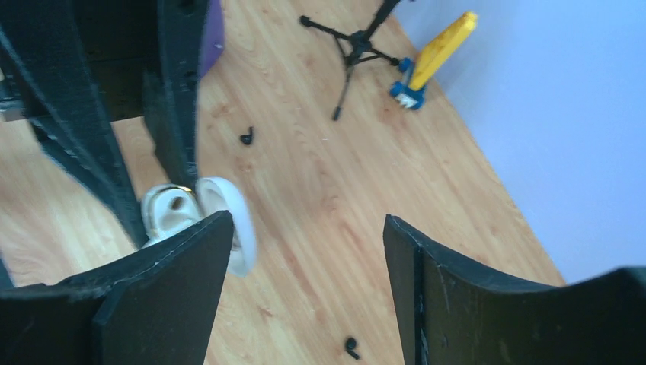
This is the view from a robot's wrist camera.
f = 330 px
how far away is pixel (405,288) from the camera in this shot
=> 0.109 m.
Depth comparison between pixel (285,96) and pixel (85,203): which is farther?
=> Pixel (285,96).
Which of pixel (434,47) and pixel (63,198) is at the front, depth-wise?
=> Pixel (63,198).
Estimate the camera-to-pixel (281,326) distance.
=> 0.411 m.
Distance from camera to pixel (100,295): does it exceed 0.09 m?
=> No.
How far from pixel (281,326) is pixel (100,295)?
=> 0.386 m.
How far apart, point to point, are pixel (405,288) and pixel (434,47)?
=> 0.512 m.
